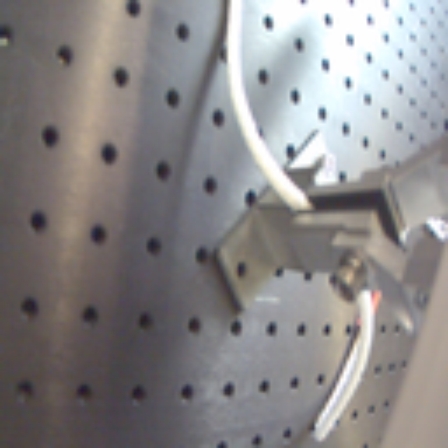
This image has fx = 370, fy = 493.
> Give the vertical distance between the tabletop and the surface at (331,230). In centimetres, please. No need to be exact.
~7 centimetres.
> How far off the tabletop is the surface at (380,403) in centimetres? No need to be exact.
~0 centimetres.
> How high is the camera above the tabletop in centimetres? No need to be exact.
~14 centimetres.
